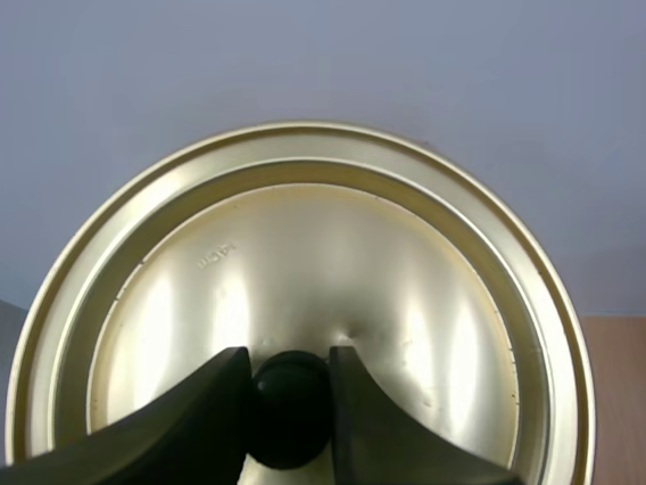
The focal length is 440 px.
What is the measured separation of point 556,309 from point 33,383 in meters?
0.16

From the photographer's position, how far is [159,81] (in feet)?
0.58

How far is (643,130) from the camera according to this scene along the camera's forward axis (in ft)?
0.57

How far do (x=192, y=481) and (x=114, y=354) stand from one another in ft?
0.25

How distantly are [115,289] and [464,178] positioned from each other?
0.382 ft

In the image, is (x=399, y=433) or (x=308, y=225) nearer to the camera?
(x=399, y=433)

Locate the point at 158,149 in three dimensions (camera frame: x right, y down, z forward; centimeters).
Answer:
(-7.8, -4.4, 21.4)

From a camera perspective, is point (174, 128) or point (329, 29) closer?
point (329, 29)

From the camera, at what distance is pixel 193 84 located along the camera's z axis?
6.99 inches

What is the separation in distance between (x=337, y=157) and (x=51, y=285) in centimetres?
9.5

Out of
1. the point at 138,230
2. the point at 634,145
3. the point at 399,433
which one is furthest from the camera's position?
the point at 634,145

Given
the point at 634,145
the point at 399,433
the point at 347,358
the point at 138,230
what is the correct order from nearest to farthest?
the point at 399,433
the point at 347,358
the point at 138,230
the point at 634,145

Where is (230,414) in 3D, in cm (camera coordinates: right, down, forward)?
(-2.1, 4.0, 10.2)

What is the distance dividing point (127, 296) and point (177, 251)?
2.2cm

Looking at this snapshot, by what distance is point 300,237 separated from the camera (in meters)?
0.15

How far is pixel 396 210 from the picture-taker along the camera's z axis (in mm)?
147

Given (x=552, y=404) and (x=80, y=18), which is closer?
(x=552, y=404)

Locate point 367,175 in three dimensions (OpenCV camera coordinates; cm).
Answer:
(1.5, -2.1, 14.3)

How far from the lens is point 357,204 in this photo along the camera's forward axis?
14.8 cm

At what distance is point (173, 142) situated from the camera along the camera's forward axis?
0.21m

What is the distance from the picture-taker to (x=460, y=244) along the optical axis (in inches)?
5.58

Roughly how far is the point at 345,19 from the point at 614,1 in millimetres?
83

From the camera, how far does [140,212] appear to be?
0.466ft
